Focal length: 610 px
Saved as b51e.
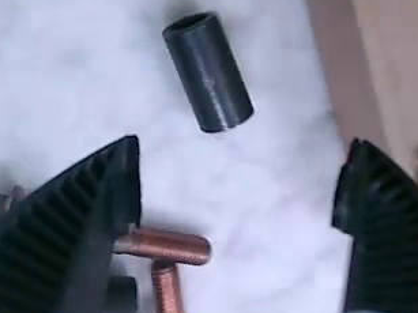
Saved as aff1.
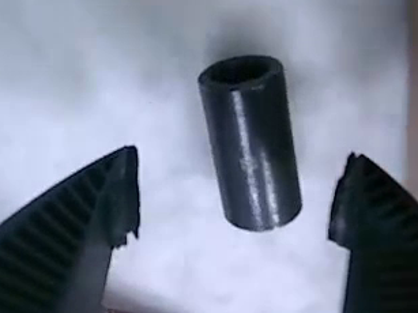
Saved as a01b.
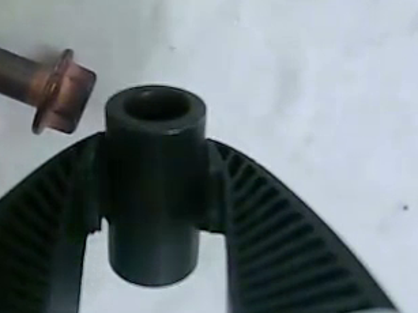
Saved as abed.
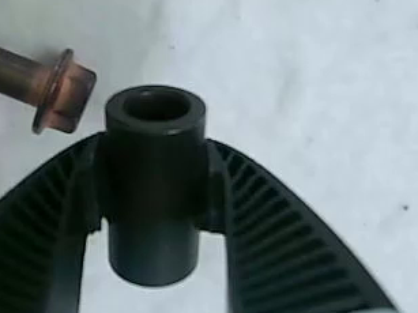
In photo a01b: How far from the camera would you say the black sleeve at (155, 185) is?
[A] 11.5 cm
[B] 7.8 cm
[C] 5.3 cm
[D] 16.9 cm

[A] 11.5 cm

